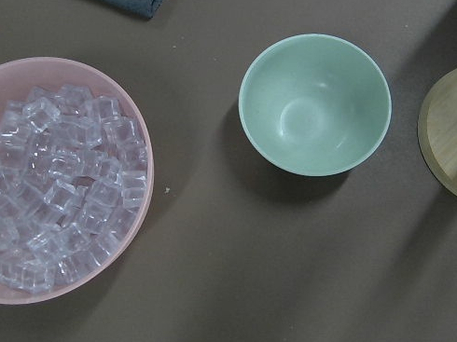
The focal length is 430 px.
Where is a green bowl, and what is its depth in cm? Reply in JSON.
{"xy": [314, 96], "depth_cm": 43.5}
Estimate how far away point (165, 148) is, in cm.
44.1
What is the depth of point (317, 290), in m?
0.40
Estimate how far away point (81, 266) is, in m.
0.34
